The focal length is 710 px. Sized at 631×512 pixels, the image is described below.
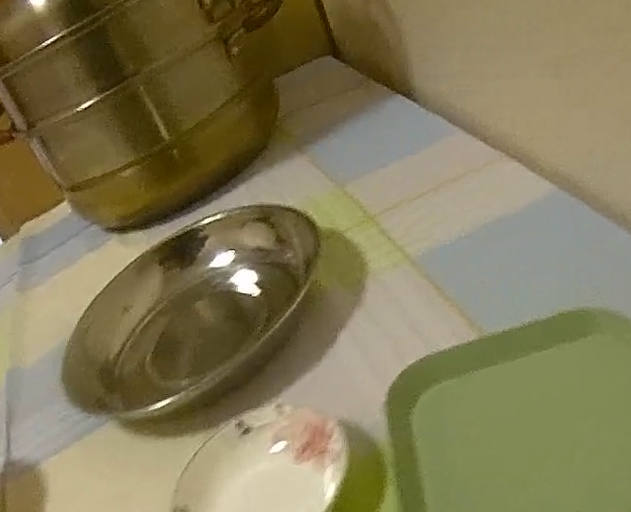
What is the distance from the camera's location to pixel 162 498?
0.418 m

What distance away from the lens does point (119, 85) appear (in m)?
0.646

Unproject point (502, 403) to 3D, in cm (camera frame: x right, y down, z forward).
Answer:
(9.8, 7.7, 36.3)

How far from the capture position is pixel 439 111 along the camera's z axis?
0.706 meters

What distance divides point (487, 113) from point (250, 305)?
0.257m

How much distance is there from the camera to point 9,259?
85.7 cm

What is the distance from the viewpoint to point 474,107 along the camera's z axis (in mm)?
617

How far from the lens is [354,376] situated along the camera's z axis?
0.432 meters

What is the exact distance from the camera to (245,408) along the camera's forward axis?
447 mm

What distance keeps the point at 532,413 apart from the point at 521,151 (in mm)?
278

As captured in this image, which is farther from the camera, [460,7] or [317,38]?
[317,38]

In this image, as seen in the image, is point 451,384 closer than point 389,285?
Yes

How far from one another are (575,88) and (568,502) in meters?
0.271

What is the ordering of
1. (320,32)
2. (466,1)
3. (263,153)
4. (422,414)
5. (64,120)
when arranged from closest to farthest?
(422,414), (466,1), (64,120), (263,153), (320,32)

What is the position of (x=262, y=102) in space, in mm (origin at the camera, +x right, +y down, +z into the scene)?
(-59, -160, 739)

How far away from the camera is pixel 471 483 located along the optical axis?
0.332 meters

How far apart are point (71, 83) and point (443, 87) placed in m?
0.350

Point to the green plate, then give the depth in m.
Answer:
[545,437], 0.335 m
